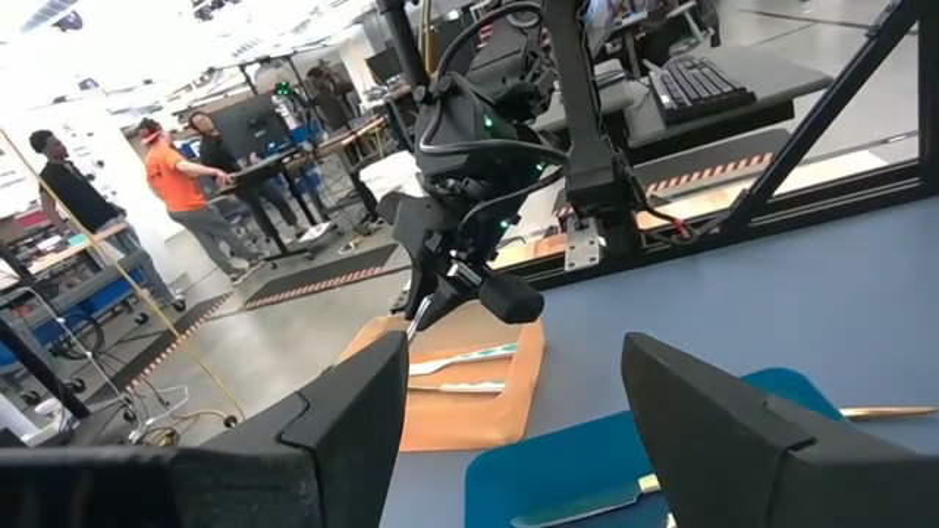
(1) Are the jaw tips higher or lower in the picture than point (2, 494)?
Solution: higher
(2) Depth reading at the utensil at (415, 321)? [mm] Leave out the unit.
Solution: 469
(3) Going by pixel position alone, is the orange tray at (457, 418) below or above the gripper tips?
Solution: below
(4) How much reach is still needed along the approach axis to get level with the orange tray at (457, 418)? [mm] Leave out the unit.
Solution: 309
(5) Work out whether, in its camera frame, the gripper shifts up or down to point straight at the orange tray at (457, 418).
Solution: down
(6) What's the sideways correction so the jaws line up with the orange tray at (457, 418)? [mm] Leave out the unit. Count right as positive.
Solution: -28
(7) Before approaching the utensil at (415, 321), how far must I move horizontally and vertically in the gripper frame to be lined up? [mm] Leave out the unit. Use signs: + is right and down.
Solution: (-68, 154)
